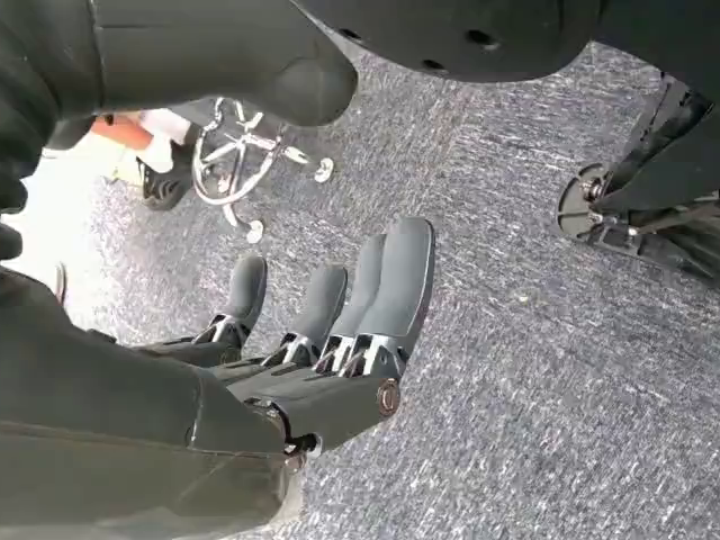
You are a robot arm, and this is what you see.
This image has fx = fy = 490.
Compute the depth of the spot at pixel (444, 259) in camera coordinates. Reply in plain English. Looks like 75.1 centimetres.
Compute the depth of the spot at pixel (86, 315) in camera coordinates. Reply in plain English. The spot at pixel (86, 315) sits about 151.3 centimetres away.
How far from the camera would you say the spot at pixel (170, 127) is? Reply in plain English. 123.3 centimetres or so.
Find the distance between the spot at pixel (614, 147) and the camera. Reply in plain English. It's 63.2 centimetres away.
